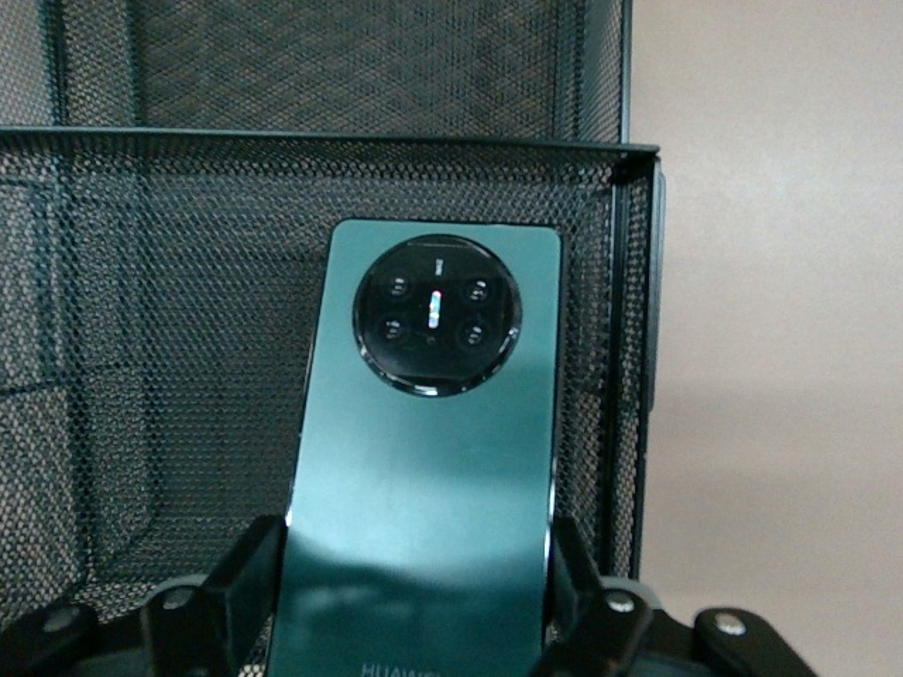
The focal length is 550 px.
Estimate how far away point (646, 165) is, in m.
0.177
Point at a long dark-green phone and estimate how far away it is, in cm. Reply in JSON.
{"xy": [415, 563], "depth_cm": 14.2}
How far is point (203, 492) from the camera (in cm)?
32.5
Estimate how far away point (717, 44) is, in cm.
31.8
